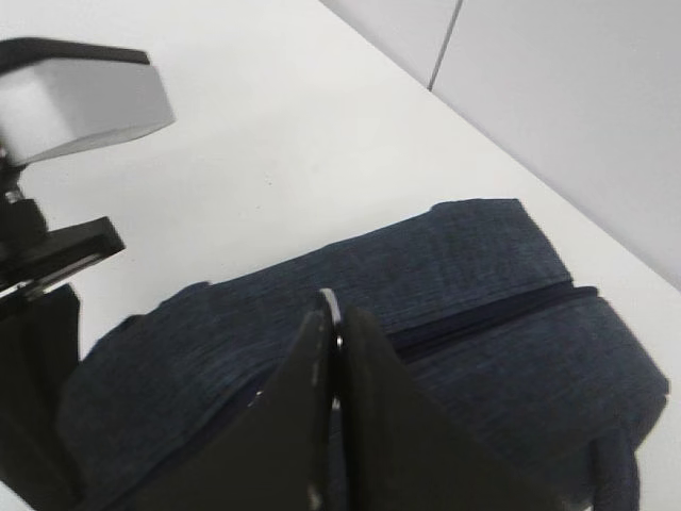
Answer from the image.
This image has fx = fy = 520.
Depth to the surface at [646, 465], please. 361 mm
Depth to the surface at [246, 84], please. 567 mm
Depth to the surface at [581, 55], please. 433 mm
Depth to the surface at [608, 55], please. 416 mm
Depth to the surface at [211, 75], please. 569 mm
